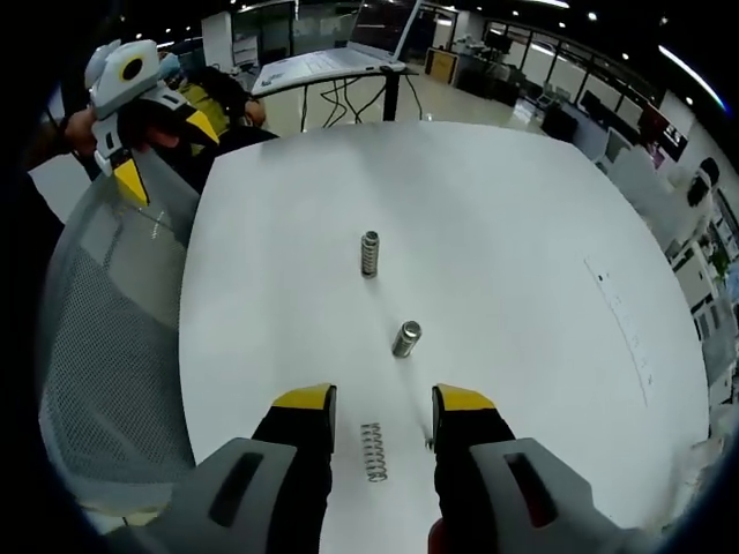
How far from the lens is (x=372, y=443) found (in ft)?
0.556

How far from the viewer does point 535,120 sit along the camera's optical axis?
3.110 meters

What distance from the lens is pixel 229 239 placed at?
27.0 cm

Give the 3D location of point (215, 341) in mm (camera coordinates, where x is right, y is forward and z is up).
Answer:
(-166, 203, -60)

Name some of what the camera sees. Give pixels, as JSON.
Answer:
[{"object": "grey mesh chair", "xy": [104, 335]}]

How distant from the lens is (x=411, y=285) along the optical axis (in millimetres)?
250

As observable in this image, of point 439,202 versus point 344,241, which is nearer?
point 344,241

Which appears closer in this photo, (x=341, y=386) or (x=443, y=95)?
(x=341, y=386)

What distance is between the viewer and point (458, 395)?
90 mm

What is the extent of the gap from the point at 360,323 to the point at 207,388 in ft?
0.555

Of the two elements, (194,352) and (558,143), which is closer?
(194,352)

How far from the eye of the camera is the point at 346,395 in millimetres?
191

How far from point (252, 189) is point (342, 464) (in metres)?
0.372

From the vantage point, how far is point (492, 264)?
27.2 cm

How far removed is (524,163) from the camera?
43.4 cm

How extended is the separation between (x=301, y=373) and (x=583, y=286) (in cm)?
38.3

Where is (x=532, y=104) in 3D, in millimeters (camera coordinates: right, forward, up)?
(3038, 3133, 3517)

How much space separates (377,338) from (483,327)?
0.108 meters
